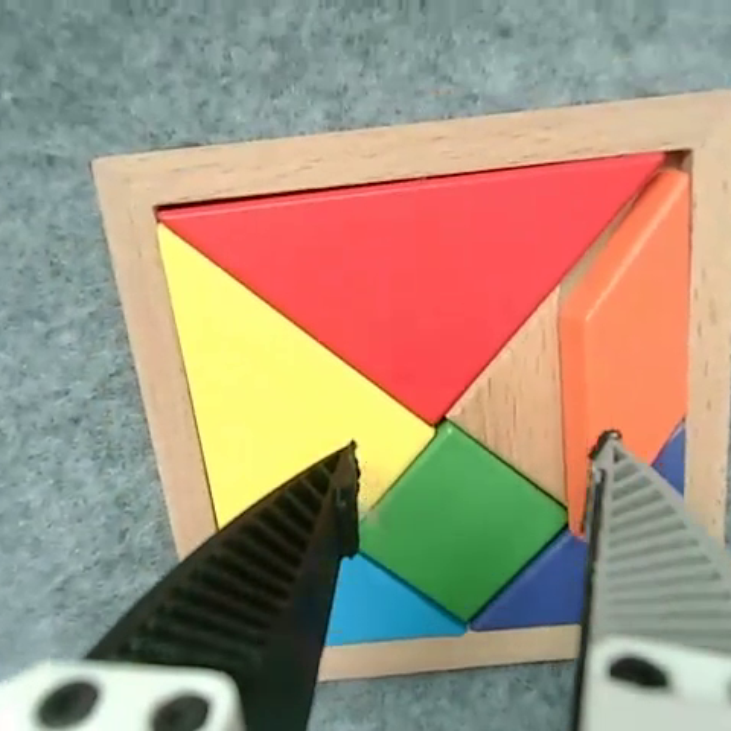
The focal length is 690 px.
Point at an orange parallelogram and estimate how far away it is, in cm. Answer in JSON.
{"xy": [626, 334], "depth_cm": 13.6}
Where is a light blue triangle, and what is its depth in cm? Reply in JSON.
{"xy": [383, 602], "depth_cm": 15.6}
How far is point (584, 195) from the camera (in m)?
0.129
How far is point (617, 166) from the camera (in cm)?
12.8
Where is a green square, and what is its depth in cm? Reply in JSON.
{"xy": [460, 526], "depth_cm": 14.9}
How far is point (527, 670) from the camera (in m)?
0.168
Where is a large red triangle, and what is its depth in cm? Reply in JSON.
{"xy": [414, 276], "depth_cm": 13.2}
